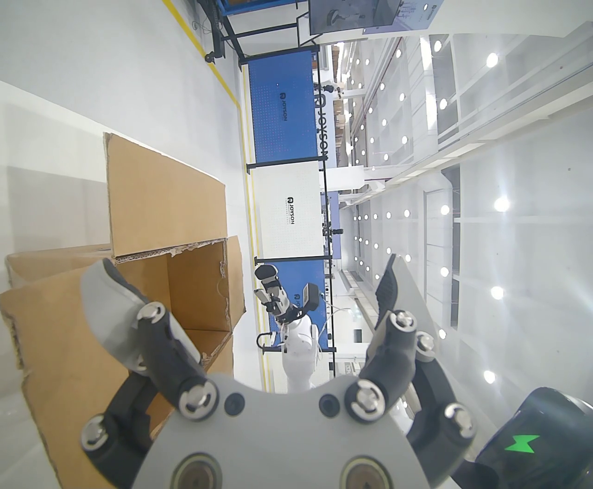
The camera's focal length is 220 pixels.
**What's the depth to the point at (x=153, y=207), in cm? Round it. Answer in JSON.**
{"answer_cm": 25}

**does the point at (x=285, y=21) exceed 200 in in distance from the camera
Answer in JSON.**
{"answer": false}

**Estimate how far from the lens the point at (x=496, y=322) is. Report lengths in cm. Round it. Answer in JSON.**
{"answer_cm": 368}

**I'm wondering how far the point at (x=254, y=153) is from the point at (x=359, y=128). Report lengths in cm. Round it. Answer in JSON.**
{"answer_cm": 494}

